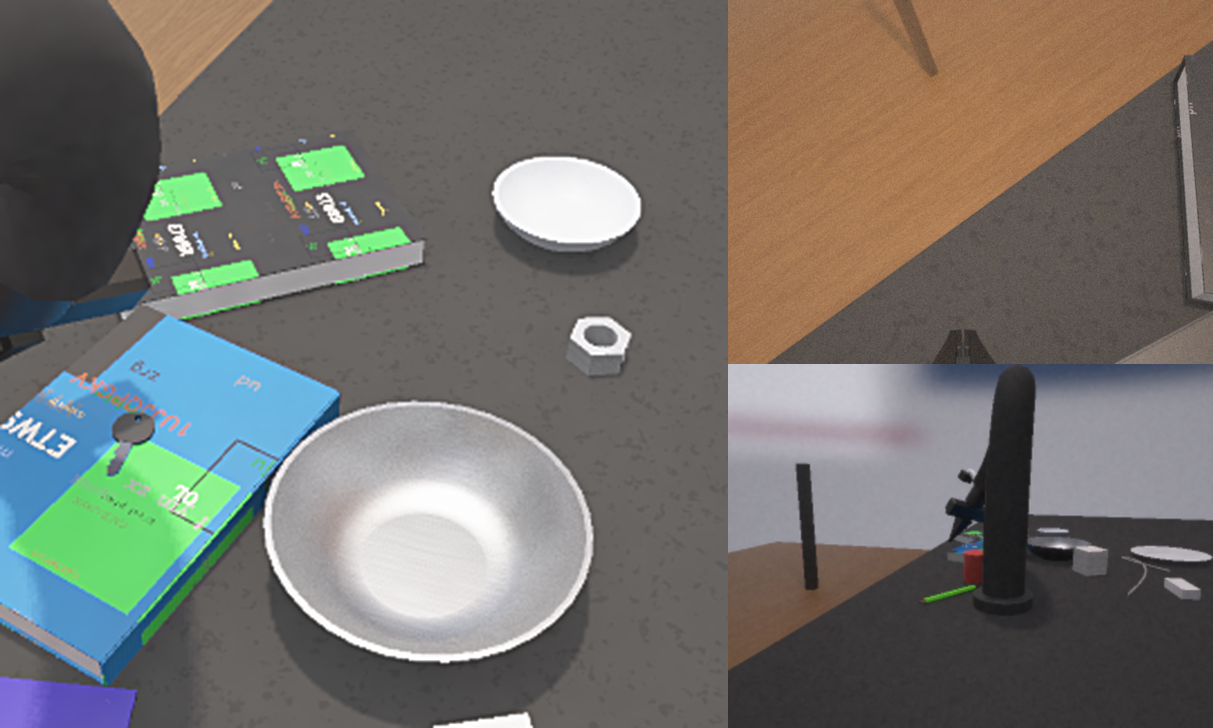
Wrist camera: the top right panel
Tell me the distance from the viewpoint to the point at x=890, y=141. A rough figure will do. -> 1.5 metres
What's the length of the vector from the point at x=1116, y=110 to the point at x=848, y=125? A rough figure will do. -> 1.6 metres
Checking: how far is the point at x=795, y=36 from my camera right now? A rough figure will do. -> 2.1 metres
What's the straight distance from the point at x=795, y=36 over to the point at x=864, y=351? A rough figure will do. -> 2.4 metres
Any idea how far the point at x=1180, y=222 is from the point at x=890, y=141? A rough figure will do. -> 1.4 metres
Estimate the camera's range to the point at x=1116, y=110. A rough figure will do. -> 0.2 metres
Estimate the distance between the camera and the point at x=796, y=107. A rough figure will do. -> 1.8 metres
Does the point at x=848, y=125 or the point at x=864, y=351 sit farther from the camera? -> The point at x=848, y=125
